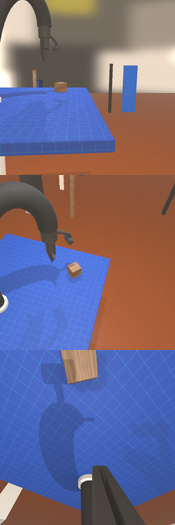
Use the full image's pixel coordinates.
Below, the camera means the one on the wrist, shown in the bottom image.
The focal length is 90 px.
Query: Which is at a greater distance from the camera, the block @ column 80, row 365 or the surface at column 131, row 429?
A. the block @ column 80, row 365 B. the surface at column 131, row 429
Result: B.
Query: Checking: how far is the surface at column 60, row 378 from my camera right now?
A. 19.0 centimetres B. 48.0 centimetres C. 76.3 centimetres D. 30.2 centimetres
Result: A.
Query: i need the depth for the surface at column 93, row 459
A. 31.8 centimetres B. 22.7 centimetres
Result: A.
Query: What is the depth value of the surface at column 113, row 417?
A. 45.2 centimetres B. 150.9 centimetres C. 82.6 centimetres D. 24.7 centimetres
Result: D.
Query: Give me the depth of the surface at column 17, row 499.
A. 354.3 centimetres B. 185.8 centimetres
Result: B.
Query: Tell me how far into the scene the surface at column 27, row 414 sits, measured from the camera.
A. 11.3 centimetres B. 22.0 centimetres
Result: B.
